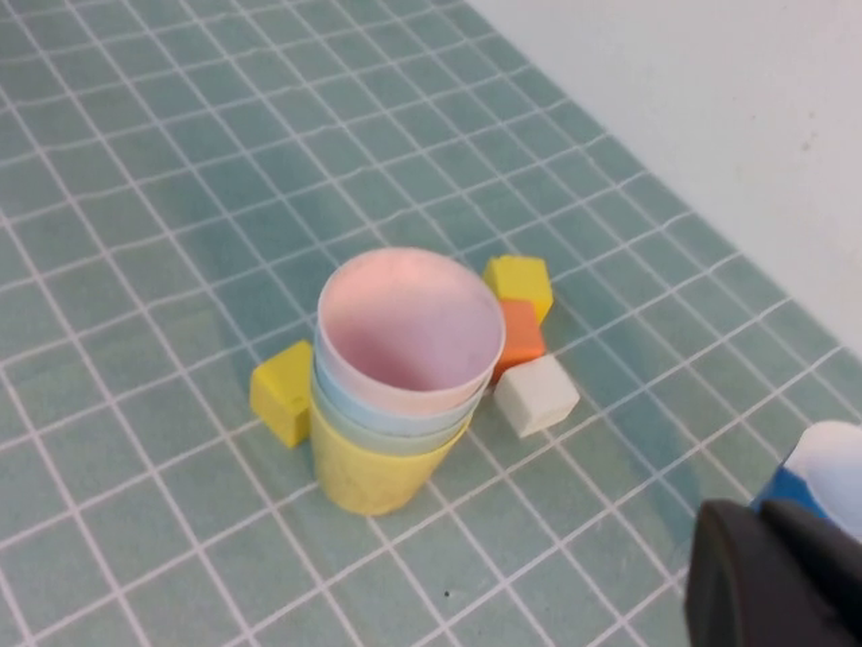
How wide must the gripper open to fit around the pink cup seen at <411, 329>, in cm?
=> 7.7 cm
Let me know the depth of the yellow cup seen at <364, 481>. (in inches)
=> 15.0 in
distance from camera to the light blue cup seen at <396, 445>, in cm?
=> 34.6 cm
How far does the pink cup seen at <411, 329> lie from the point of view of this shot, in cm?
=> 38.2 cm
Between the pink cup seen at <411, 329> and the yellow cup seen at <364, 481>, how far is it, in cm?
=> 7.5 cm
